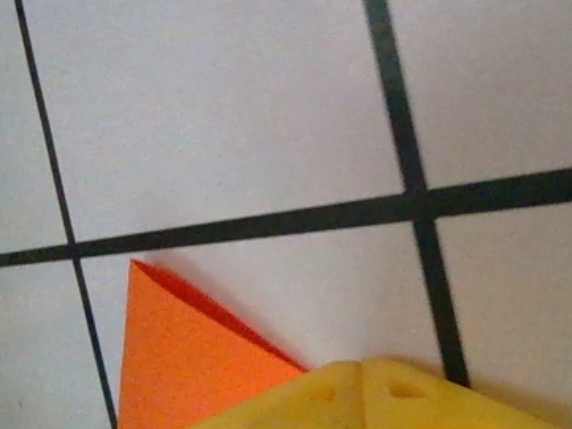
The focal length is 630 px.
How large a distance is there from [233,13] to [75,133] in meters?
0.06

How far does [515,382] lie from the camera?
7.9cm

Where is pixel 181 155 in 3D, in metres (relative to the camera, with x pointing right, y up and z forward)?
(-0.019, 0.011, 0.118)

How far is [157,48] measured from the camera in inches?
4.59

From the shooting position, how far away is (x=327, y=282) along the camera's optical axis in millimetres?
99

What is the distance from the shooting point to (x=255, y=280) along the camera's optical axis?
0.11 m

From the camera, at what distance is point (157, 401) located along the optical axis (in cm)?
13.1

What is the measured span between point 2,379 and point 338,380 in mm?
156

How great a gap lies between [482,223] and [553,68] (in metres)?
0.02

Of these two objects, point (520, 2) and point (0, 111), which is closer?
point (520, 2)

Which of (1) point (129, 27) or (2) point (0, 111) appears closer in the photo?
(1) point (129, 27)

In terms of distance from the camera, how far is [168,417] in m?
0.13

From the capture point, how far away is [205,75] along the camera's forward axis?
0.11 metres

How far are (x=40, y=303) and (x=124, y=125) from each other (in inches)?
2.72

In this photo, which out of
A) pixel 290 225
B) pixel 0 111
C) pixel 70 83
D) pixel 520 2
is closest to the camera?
pixel 520 2

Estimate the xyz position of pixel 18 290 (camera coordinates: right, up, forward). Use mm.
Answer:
(-74, -21, 183)

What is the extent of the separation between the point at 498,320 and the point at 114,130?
8.8cm

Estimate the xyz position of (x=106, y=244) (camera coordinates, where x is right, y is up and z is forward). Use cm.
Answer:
(-3.9, -0.6, 14.4)

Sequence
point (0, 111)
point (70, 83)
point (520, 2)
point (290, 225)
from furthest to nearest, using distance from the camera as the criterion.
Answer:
point (0, 111), point (70, 83), point (290, 225), point (520, 2)

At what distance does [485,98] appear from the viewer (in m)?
0.07

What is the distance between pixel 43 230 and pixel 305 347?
0.292 feet

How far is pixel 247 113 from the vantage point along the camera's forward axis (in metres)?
0.10
